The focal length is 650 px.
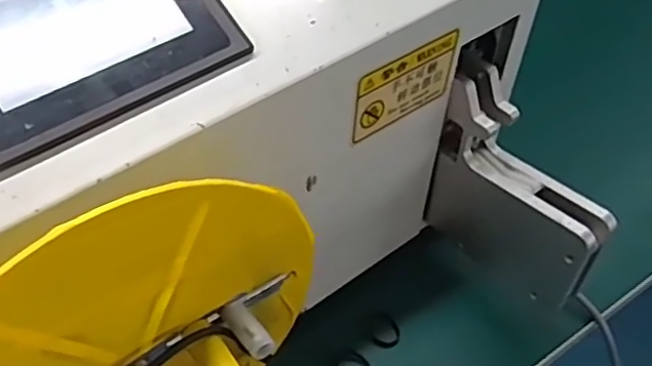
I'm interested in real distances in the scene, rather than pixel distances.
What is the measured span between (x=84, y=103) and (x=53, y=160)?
0.029 metres

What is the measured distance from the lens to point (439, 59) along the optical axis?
39.8 centimetres

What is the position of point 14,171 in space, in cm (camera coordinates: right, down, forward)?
(-13.1, -0.5, 26.1)

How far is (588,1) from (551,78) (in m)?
0.117

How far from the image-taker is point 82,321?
24.6 cm

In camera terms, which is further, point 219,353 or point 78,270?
point 219,353

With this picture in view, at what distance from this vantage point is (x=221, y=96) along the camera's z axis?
0.302 m

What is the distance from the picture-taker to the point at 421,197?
500mm

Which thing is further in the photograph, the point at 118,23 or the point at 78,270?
the point at 118,23

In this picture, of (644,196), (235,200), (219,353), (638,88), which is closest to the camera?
(235,200)

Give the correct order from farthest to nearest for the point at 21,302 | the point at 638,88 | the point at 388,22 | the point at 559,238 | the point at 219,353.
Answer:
1. the point at 638,88
2. the point at 559,238
3. the point at 388,22
4. the point at 219,353
5. the point at 21,302

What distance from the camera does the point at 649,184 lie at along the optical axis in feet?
2.994

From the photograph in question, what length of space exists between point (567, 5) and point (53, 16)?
2.538ft

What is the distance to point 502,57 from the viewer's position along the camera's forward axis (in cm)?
44.4

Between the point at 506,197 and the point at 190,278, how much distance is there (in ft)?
0.796

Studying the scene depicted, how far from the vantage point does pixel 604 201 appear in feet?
3.202

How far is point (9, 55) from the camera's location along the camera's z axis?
0.903 feet

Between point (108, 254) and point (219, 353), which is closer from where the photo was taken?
point (108, 254)

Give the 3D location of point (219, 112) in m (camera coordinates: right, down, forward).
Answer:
(-0.050, -0.033, 0.300)

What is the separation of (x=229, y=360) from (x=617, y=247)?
33.67 inches

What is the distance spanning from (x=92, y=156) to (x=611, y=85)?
0.773m

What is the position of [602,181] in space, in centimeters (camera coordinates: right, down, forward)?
(39.5, 0.0, 97.3)

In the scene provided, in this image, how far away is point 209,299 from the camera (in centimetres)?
29.5
